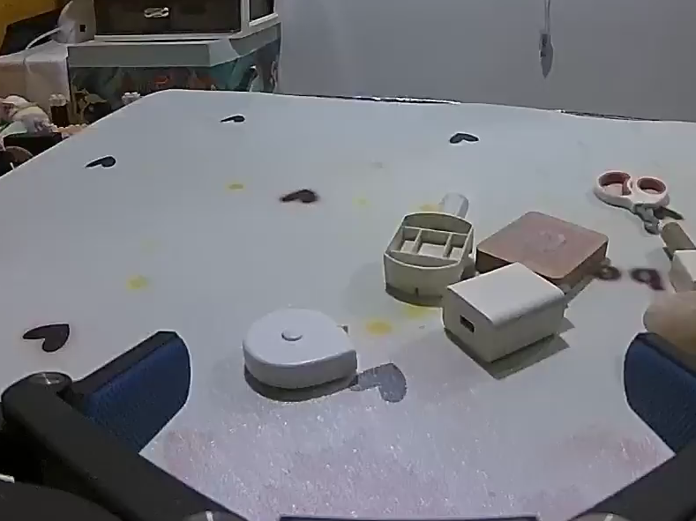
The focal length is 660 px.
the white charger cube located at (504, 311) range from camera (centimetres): 33.0
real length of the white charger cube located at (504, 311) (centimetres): 6.5
